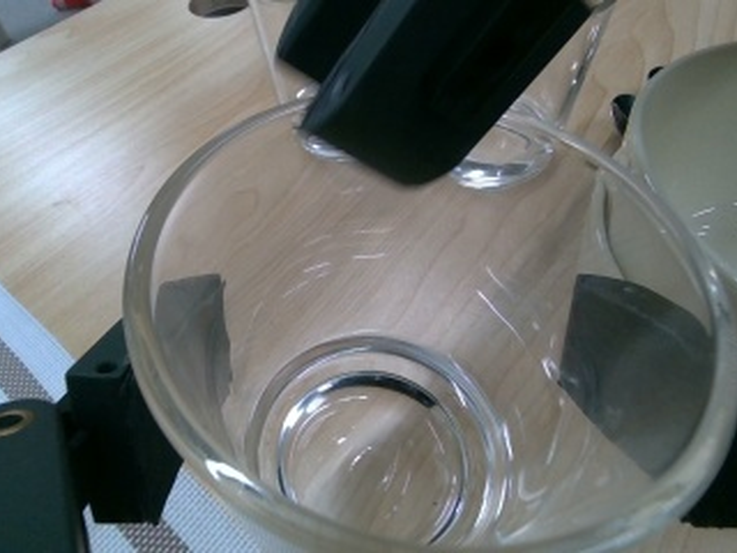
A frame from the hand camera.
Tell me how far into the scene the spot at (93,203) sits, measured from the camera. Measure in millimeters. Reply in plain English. The distance from the camera to the spot at (93,203) is 244 millimeters.
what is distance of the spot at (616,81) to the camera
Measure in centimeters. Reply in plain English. The range from the camera to the spot at (616,81) is 28.3 centimeters.
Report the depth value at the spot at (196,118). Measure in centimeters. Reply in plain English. Measured from the camera, the spot at (196,118) is 28.0 centimeters away.
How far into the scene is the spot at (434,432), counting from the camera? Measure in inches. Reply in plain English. From the viewpoint of this photo, the spot at (434,432) is 6.4 inches away.
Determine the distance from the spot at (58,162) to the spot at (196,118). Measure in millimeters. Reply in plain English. Measured in 3D, the distance from the spot at (58,162) to the spot at (196,118) is 78 millimeters.
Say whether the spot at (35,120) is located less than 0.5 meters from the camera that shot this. Yes
